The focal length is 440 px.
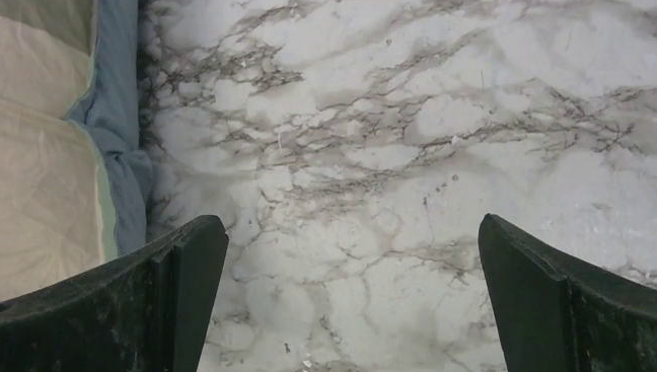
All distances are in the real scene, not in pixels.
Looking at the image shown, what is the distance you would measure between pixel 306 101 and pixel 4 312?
42.9 cm

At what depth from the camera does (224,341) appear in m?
0.472

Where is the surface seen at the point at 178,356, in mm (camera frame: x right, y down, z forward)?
(-38, 44, 119)

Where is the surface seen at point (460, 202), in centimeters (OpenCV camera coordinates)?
(12.2, 1.5, 39.4)

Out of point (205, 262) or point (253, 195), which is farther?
point (253, 195)

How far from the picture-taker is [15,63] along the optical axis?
41.7cm

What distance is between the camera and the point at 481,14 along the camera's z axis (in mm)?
422

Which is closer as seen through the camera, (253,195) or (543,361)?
(543,361)

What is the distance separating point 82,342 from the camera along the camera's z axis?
0.081m

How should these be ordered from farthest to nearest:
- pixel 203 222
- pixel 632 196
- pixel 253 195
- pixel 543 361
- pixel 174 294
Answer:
pixel 253 195, pixel 632 196, pixel 203 222, pixel 174 294, pixel 543 361

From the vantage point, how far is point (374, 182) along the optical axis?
0.436 metres

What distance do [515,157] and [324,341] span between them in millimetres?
247

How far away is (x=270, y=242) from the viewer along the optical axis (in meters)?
0.473

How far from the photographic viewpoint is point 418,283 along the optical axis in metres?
0.397

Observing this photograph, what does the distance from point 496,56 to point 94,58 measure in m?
0.392

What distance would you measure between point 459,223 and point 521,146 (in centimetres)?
8.9

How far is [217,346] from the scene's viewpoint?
474mm

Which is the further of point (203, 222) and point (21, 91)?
point (21, 91)

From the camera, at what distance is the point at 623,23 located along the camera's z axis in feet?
1.190

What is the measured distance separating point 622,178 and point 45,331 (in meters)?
0.393

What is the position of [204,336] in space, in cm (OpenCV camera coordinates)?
(-3.6, 4.4, 13.4)

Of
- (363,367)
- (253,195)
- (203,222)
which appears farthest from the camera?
(253,195)

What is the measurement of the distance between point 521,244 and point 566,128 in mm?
312
